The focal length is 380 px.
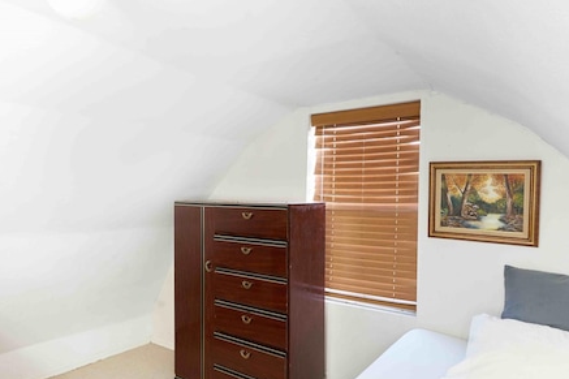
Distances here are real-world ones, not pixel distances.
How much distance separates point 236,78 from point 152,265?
1926mm

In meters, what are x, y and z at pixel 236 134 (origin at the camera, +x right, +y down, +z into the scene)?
(-0.33, -0.37, 2.60)

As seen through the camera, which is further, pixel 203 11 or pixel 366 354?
pixel 366 354

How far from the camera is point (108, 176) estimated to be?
222 cm

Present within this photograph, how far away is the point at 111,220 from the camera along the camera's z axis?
8.33 ft

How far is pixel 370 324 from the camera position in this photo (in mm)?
2293

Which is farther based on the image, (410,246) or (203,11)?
(410,246)

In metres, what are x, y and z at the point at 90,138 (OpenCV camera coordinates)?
(-0.99, -0.26, 1.96)

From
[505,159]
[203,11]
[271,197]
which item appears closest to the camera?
[203,11]

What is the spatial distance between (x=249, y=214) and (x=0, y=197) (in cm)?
125

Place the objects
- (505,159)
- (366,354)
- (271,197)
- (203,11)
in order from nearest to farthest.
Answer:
1. (203,11)
2. (505,159)
3. (366,354)
4. (271,197)

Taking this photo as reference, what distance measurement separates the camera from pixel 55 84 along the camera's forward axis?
1588 millimetres

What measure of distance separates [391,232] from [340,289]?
0.52m

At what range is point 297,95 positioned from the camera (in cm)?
231

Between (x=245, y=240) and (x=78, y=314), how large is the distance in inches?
63.8

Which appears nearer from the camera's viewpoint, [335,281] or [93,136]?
[93,136]

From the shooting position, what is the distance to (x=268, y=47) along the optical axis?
5.37 ft

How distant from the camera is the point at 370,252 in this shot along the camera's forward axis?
238cm

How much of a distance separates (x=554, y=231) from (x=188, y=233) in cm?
211

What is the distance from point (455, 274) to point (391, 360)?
63 centimetres

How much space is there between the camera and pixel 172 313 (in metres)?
3.34

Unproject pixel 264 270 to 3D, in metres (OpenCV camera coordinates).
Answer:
(-0.11, 0.47, 2.17)

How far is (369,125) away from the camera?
2394mm
